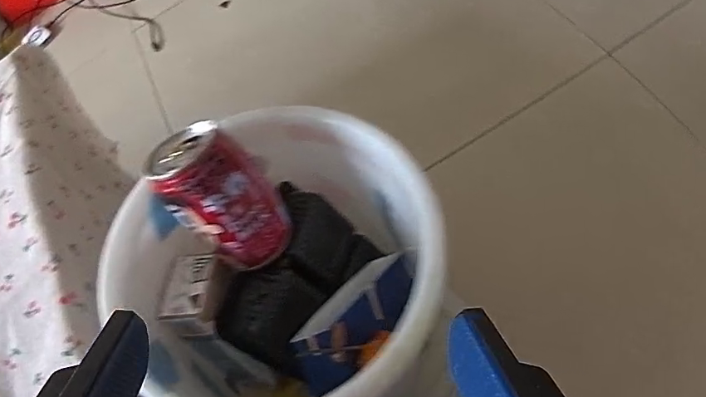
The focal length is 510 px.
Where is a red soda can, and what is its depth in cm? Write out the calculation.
Position in the image: (227, 203)
Opposite edges: (167, 140), (281, 254)
Apparent span = √((281 - 167)² + (254 - 140)²) = 161 px
Actual span ≈ 9.3 cm
Distance from the camera = focal length × actual span / apparent span = 510 × 9.3 / 161 = 29.5 cm
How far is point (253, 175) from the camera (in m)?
0.278
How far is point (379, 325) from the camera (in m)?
0.315
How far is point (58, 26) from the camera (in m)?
1.039
